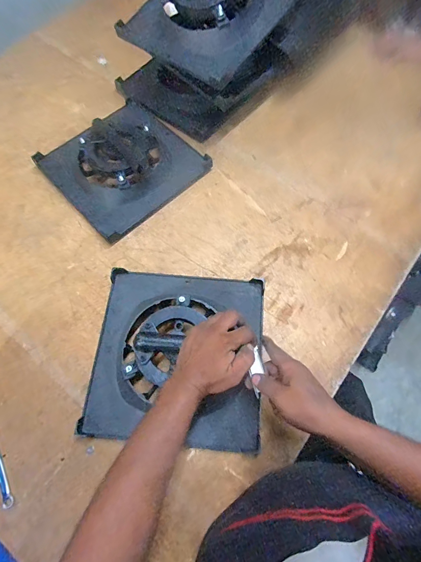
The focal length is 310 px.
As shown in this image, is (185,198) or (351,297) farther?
(185,198)

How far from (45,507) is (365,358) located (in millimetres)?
1226

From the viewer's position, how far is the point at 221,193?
0.70 m

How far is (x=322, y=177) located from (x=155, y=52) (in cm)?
45.0

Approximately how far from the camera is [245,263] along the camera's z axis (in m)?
0.64

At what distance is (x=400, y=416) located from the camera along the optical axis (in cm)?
127.3

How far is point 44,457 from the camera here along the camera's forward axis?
514 millimetres

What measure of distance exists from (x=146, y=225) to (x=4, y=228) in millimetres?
296

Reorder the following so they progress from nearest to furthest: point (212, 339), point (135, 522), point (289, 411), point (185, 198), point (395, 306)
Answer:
point (135, 522) → point (289, 411) → point (212, 339) → point (185, 198) → point (395, 306)

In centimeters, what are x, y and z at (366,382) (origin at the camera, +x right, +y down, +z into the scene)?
(65.8, 42.9, 130.8)

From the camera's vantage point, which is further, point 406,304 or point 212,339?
point 406,304

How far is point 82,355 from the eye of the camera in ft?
1.87

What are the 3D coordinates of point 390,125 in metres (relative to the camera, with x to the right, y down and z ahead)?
(0.424, -0.366, 0.730)

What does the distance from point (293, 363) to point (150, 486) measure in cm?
22.2

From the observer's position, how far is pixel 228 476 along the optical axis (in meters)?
0.50

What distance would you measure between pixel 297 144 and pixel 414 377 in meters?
1.16

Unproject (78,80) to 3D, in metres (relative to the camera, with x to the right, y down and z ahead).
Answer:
(-0.353, -0.535, 0.827)

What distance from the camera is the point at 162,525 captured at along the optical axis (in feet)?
1.56

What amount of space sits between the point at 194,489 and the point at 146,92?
846 mm

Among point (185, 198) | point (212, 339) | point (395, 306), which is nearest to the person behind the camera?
point (212, 339)

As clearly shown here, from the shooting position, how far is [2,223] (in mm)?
661

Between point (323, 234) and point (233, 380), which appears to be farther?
point (323, 234)

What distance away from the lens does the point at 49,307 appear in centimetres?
58.6
